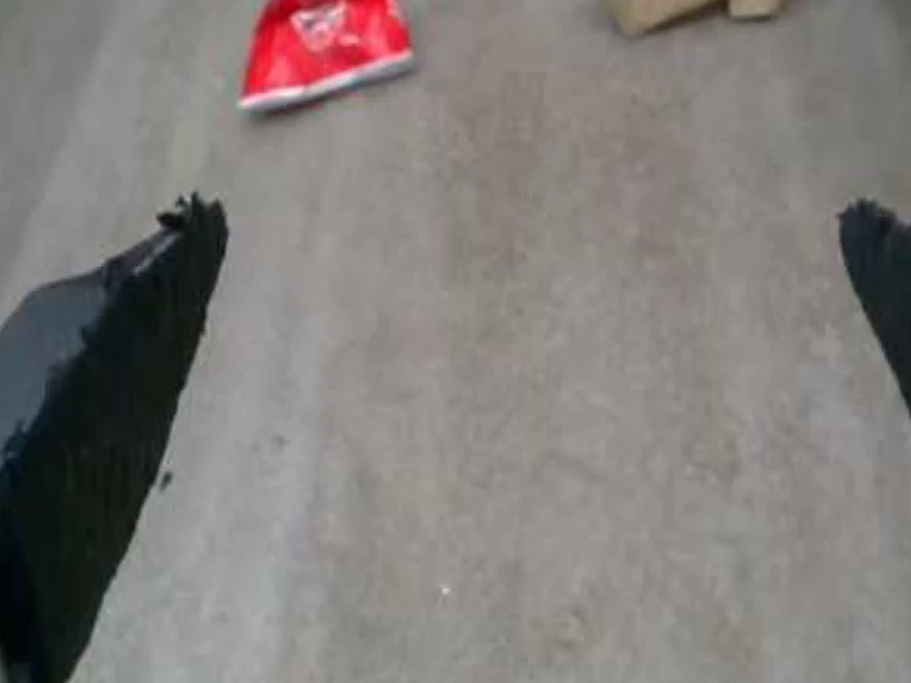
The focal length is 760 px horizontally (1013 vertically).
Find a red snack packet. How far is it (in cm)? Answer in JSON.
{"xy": [330, 30], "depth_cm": 69.0}
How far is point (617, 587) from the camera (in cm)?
42.3
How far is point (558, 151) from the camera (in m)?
0.60
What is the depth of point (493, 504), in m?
0.47
